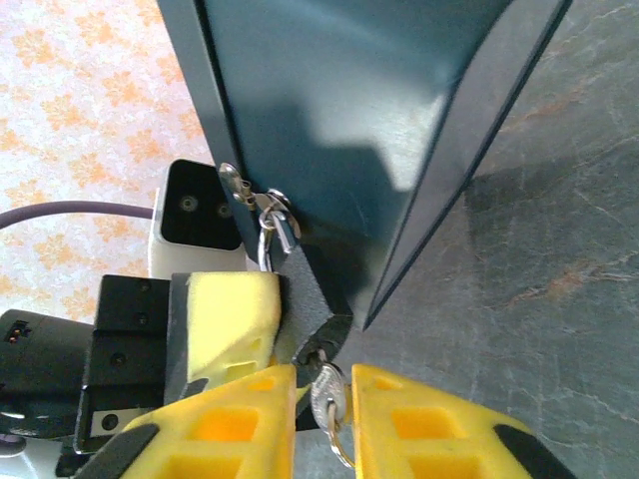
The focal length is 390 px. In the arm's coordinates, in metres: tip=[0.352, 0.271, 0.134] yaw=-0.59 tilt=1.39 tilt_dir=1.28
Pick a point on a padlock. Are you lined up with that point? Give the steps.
Padlock: at (318, 299)
Going straight down, the gripper lands at: (606, 454)
Offset right in the picture ~ 0.006 m, after correcting for the viewing angle (in raw pixels, the point is left of the landing spot)
Offset up in the picture ~ 0.018 m
Picture right, in the arm's axes = (cos(yaw), sin(yaw)) = (cos(-0.59), sin(-0.59)) = (0.831, -0.556)
Picture up, in the arm's axes = (-sin(yaw), cos(yaw)) = (0.556, 0.831)
Move = offset right * picture right + offset up * picture up = 0.006 * (0.831, -0.556) + 0.018 * (0.556, 0.831) = (0.015, 0.012) m
New position = tip + move = (0.352, 0.271) + (0.015, 0.012) = (0.367, 0.283) m
Distance to move = sqrt(0.015**2 + 0.012**2) = 0.019 m
Lined up (within 0.02 m)? 0.019 < 0.02, so yes
